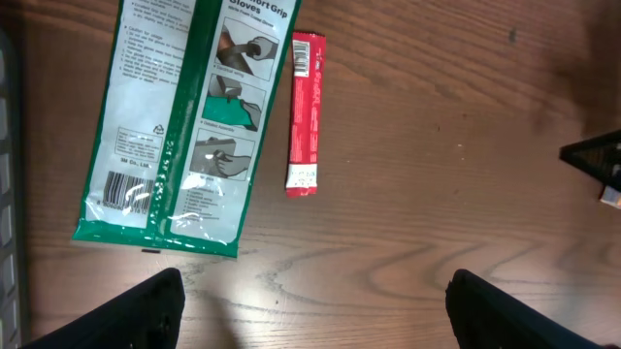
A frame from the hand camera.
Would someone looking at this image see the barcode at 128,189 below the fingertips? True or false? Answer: False.
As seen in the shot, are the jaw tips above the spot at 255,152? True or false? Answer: False.
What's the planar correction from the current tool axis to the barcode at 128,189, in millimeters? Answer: To center the barcode at 128,189 on the tool axis, the gripper moves 155 millimeters to the left and 55 millimeters down.
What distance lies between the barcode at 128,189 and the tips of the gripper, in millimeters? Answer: Roughly 231 millimeters.
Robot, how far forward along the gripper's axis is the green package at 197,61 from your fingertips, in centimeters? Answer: 20.4 centimeters or so.
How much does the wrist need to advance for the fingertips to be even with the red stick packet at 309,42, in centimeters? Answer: The red stick packet at 309,42: 24.7 centimeters.
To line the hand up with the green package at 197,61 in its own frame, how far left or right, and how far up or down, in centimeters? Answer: Move the gripper 9.6 centimeters to the left and 4.2 centimeters up.
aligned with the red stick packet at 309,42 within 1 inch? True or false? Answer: False
